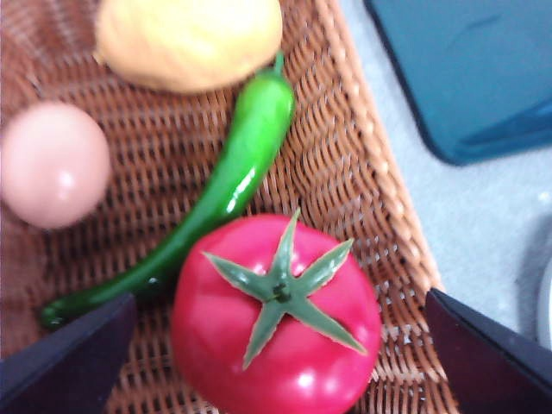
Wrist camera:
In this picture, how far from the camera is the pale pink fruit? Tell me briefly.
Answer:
About 165 millimeters from the camera.
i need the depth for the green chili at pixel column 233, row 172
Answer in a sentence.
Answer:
It's roughly 187 millimeters from the lens.
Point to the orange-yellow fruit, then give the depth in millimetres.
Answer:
column 187, row 39, 181 millimeters
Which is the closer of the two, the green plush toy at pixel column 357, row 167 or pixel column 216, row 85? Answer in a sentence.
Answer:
I don't see the green plush toy anywhere in the frame.
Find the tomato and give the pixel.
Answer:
column 277, row 315
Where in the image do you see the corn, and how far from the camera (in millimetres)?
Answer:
The camera can't see the corn from here.
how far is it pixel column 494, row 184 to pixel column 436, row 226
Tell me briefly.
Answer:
Close to 58 millimeters.
